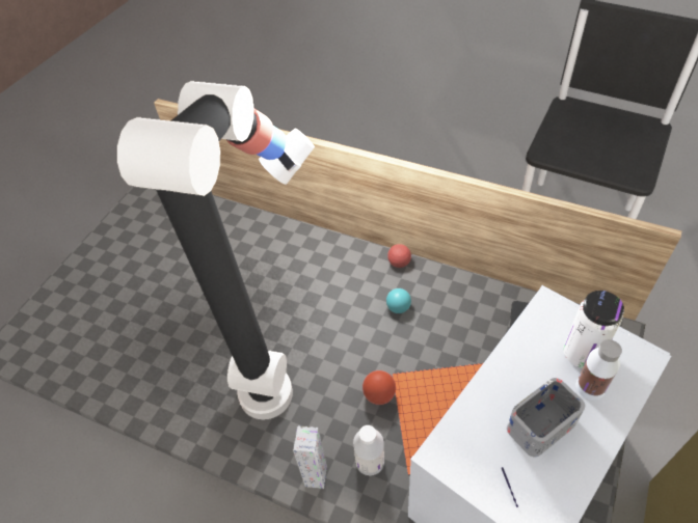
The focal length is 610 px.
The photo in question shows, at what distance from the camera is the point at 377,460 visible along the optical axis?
3.663ft

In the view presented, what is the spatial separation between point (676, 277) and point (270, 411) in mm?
1832

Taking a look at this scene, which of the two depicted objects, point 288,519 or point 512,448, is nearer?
point 512,448

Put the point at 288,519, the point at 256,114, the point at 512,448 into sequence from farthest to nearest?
the point at 288,519 > the point at 256,114 > the point at 512,448

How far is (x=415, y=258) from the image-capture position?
1.49 metres

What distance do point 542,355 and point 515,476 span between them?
21.1 cm

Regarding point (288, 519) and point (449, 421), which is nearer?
point (449, 421)

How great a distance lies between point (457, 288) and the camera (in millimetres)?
1428

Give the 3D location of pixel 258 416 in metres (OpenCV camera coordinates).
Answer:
(-0.184, 0.315, 1.239)

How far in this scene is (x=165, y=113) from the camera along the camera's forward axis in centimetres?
173.0

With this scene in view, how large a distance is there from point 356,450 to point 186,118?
0.65m

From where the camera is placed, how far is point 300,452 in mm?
1025

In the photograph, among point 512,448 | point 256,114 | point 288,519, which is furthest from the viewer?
point 288,519

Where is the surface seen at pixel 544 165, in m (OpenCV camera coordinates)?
(0.688, -0.337, 2.128)

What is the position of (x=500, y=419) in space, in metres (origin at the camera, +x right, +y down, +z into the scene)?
(0.231, 0.242, 0.927)

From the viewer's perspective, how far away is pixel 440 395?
125.8cm

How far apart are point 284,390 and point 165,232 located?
595 mm

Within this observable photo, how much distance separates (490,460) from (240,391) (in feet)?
1.86

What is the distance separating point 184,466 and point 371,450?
112.3 cm

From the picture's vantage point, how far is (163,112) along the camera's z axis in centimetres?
173.0

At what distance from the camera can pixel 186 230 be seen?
81.1cm

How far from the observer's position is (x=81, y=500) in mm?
1946
